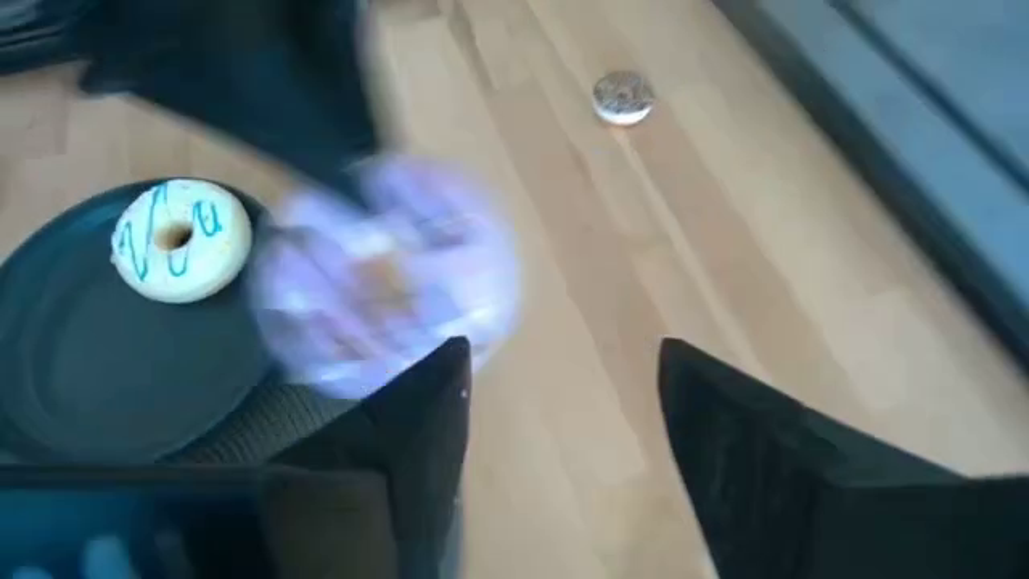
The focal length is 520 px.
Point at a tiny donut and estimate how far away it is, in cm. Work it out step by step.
Position in the image: (180, 240)
Opposite edges: (134, 288), (230, 193)
Size in the image = √((230 − 134)² + (288 − 193)²) = 135 px
Real size ≈ 8.1 cm
Depth = focal length × real size ÷ size in the image = 520 × 8.1 ÷ 135 = 31.2 cm
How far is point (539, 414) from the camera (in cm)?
31.6
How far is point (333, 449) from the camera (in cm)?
6.2
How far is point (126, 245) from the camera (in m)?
0.32
